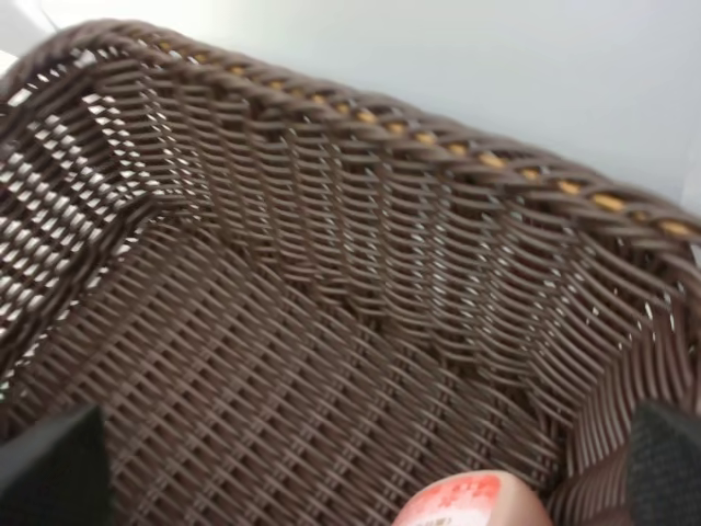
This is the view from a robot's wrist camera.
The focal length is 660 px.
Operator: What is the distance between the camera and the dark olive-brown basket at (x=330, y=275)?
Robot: Roughly 11.1 inches
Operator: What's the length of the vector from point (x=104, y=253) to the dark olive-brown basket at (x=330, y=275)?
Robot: Roughly 4.6 inches
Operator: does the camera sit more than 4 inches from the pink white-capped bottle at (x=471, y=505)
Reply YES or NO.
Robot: YES
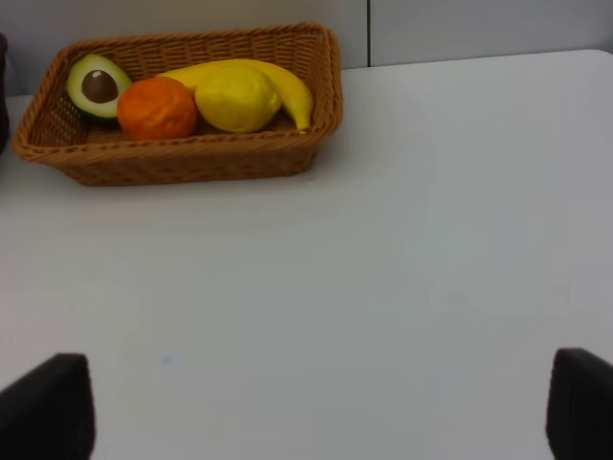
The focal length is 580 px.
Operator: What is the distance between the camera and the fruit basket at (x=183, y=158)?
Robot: Roughly 19.9 inches
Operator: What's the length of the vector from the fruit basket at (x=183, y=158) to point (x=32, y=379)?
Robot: Roughly 16.5 inches
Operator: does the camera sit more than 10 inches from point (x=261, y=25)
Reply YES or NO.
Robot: YES
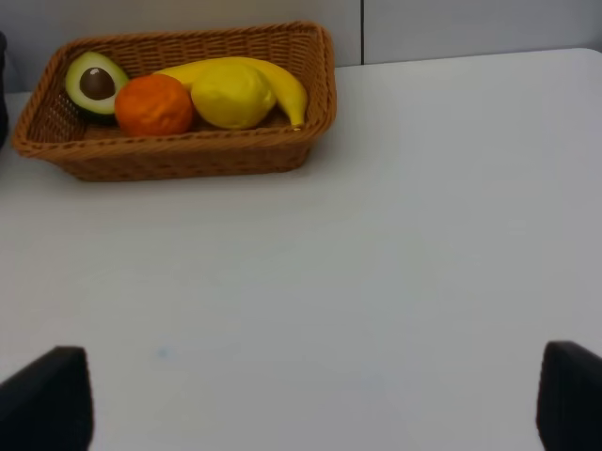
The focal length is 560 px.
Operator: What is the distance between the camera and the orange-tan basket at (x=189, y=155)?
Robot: Roughly 20.2 inches
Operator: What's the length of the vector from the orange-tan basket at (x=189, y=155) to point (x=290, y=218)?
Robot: Roughly 4.2 inches
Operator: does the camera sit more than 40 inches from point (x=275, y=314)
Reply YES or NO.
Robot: NO
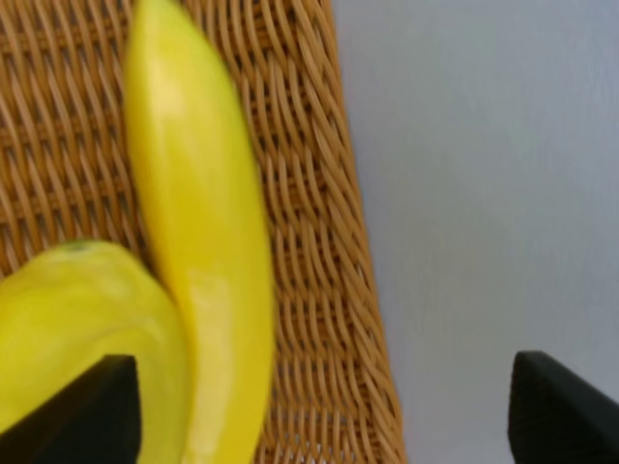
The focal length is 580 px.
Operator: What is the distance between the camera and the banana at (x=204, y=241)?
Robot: Roughly 6.4 inches
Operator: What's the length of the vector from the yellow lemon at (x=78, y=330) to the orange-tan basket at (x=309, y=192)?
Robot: Roughly 3.1 inches
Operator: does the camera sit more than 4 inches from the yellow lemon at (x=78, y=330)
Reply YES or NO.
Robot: YES
